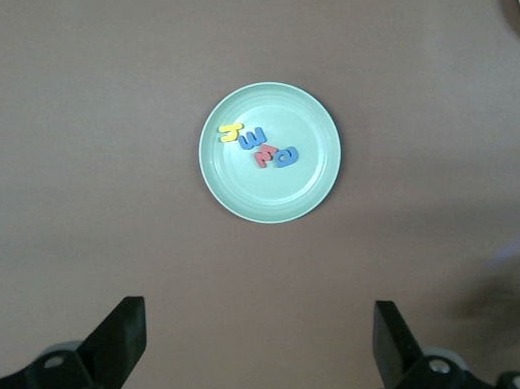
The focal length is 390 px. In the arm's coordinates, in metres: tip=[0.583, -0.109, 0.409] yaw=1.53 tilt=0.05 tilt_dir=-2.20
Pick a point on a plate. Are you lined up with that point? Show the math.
Plate: at (278, 191)
Spot straight below the gripper: (288, 198)
Offset right in the image: about -0.015 m
Offset up in the image: about 0.009 m
Image right, in the arm's axes = (cos(yaw), sin(yaw)) = (cos(1.53), sin(1.53)) = (0.041, 0.999)
Image up, in the arm's axes = (-sin(yaw), cos(yaw)) = (-0.999, 0.041)
Move = offset right * image right + offset up * image up = -0.015 * (0.041, 0.999) + 0.009 * (-0.999, 0.041) = (-0.010, -0.015) m
Goal = tip + move = (0.583, -0.109) + (-0.010, -0.015) = (0.573, -0.124) m
Distance to move = sqrt((-0.010)^2 + (-0.015)^2) = 0.018 m
Lined up (within 0.02 m)? 0.018 < 0.02, so yes
